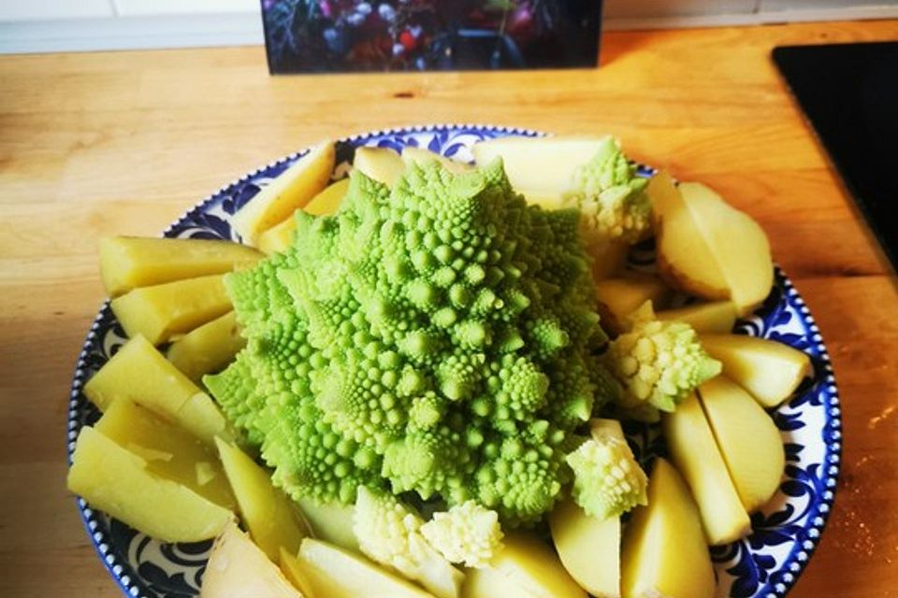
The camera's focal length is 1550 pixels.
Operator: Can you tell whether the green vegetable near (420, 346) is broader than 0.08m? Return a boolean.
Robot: true
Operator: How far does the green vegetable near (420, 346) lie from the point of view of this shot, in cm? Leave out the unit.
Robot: 54.9
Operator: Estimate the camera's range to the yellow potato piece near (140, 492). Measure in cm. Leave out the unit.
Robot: 56.9
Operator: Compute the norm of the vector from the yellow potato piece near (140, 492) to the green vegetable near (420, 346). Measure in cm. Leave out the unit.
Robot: 11.8
